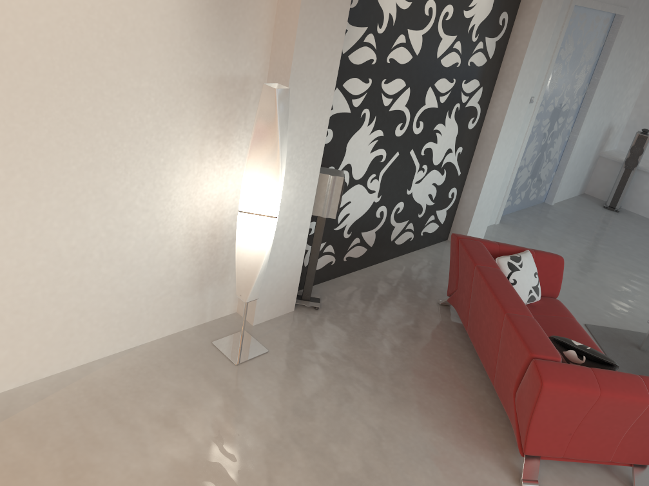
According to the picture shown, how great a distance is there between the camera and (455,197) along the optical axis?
5.87 metres

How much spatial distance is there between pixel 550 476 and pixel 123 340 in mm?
2712

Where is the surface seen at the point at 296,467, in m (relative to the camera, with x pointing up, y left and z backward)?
(-1.20, 0.15, -3.07)

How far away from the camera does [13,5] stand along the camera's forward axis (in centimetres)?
240

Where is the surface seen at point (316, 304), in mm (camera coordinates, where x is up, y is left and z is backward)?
(-479, 61, -4474)

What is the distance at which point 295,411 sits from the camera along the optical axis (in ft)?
11.3

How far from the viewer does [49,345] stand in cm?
325

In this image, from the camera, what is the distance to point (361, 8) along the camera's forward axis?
149 inches

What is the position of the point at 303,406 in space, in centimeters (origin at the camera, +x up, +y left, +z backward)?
(-100, 13, -349)

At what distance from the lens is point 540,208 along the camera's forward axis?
7634mm

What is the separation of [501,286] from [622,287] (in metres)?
2.84

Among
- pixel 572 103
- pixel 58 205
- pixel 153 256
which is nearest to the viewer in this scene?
pixel 58 205

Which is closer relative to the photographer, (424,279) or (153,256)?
(153,256)

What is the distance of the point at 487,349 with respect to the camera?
3805 mm

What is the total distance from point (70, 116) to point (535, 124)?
5403mm

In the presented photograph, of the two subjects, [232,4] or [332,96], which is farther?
[332,96]

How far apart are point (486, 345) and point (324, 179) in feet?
5.18

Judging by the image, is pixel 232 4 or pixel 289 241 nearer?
pixel 232 4

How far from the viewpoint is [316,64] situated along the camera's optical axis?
345 centimetres

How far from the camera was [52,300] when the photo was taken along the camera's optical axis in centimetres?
313

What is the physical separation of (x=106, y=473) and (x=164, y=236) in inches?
53.3

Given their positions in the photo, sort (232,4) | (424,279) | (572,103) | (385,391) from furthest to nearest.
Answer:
(572,103)
(424,279)
(385,391)
(232,4)

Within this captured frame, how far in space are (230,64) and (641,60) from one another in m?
6.88
